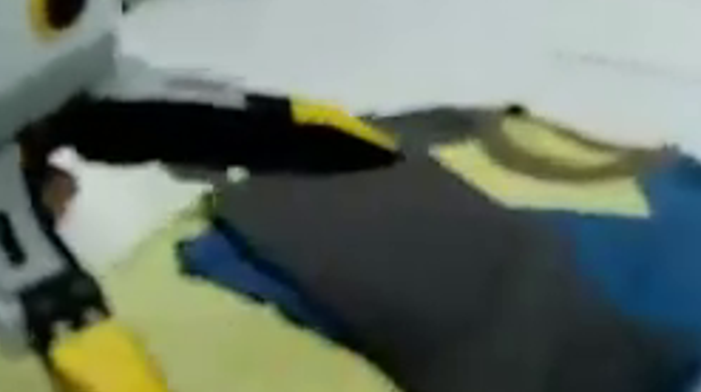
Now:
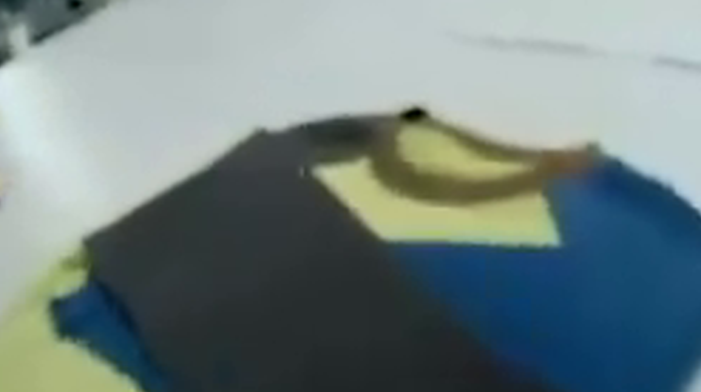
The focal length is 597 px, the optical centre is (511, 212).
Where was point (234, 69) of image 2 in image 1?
[323, 61]
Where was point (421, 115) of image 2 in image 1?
[521, 111]
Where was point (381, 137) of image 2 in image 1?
[488, 127]
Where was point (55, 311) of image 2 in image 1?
[179, 253]
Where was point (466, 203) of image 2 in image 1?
[571, 182]
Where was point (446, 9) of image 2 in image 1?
[523, 24]
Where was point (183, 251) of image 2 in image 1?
[311, 207]
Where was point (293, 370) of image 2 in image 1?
[436, 299]
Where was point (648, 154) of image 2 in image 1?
out of view
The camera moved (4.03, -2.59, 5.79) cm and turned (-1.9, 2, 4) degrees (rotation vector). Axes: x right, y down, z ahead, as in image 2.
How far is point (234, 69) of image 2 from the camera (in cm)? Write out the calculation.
In image 1: (323, 61)
Lens distortion: too large to triangulate
Depth by eye ≈ 54.1 cm
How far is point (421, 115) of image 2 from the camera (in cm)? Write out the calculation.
In image 1: (521, 111)
Lens distortion: small
Corrected for the turn = (521, 111) rotated by (1.9, -2, -4) degrees = (492, 91)
Parallax in x = 492 − 421 = 71 px
Pixels from centre = 492 − 511 = -19 px
Depth = (focal length × move right − pixels from centre × move ahead) ÷ parallax = (597 × 4.03 − (-19) × 5.79) ÷ 71 = (2405.91 − (-110.01)) ÷ 71 = 2515.92 ÷ 71 = 35.4 cm
